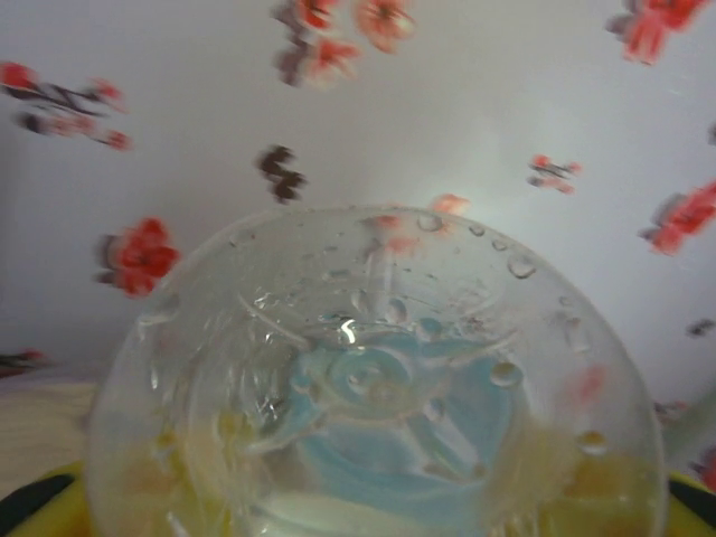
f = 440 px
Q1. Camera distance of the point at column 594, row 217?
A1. 57.4 centimetres.

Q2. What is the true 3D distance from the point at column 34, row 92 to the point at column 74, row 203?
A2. 11.3 centimetres.

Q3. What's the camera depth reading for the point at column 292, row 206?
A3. 50.6 centimetres.

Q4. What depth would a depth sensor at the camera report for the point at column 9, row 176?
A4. 44.4 centimetres.

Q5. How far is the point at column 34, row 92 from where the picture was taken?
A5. 40.7 centimetres.

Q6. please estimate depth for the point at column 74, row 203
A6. 47.0 centimetres.

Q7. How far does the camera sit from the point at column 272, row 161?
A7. 47.6 centimetres.

